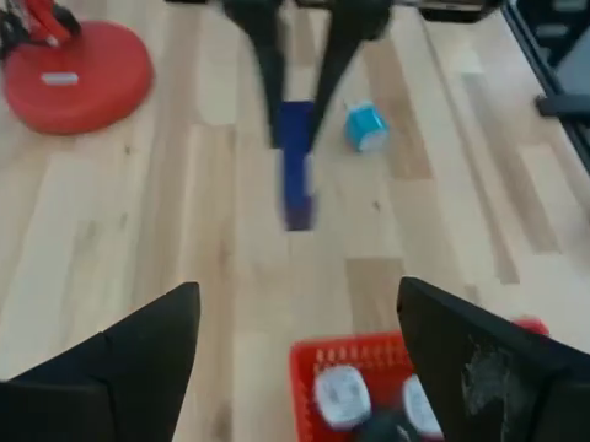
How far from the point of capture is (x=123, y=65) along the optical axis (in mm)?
388

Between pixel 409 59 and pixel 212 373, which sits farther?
pixel 409 59

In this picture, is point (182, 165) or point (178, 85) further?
point (178, 85)

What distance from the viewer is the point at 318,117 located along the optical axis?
0.700 feet

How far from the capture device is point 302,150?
21.4 cm

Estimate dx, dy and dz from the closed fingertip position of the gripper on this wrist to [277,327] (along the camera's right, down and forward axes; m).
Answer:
(-0.016, 0.058, 0.180)

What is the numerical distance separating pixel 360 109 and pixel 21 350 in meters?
0.333

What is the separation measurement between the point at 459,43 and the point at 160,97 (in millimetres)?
339

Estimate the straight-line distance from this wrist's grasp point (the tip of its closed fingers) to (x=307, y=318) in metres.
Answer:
0.192

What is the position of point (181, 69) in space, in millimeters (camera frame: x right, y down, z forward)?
(-124, -165, 425)

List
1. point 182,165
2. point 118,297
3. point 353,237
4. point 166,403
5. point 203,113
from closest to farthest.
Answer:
point 166,403
point 118,297
point 353,237
point 182,165
point 203,113

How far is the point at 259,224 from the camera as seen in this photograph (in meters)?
0.333

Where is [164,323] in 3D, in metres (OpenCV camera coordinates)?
(-0.026, 0.020, 0.076)

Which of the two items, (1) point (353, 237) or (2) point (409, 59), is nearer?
(1) point (353, 237)

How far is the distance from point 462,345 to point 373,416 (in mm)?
174

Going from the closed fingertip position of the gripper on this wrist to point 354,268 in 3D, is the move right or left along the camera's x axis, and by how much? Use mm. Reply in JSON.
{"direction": "right", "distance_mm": 44}

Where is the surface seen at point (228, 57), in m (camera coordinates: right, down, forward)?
(-0.075, -0.182, 0.439)

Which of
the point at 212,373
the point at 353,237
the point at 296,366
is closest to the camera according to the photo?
the point at 296,366

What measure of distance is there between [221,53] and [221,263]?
0.841 feet

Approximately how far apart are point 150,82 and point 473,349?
413mm

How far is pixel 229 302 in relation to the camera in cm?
29.7

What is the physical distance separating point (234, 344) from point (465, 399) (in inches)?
8.79

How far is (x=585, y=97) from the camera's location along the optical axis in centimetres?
41.5

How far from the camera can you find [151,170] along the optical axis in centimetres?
35.5

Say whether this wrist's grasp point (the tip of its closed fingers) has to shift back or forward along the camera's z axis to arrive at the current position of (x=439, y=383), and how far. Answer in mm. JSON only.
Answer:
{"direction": "back", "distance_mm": 22}

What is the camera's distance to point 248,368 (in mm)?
275

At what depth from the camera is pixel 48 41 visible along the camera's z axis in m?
0.355
